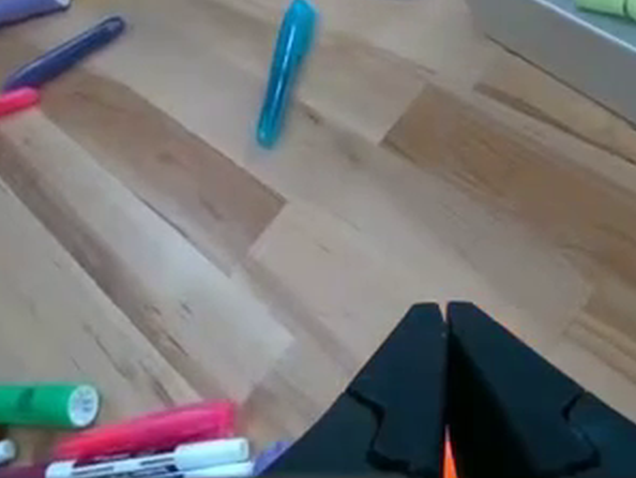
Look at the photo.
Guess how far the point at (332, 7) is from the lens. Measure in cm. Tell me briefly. Around 36.5 cm.
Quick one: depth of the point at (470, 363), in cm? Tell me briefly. Roughly 8.3 cm from the viewpoint.
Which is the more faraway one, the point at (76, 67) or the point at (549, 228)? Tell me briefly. The point at (76, 67), by depth.
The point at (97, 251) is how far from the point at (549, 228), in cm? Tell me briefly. About 22.2 cm apart.
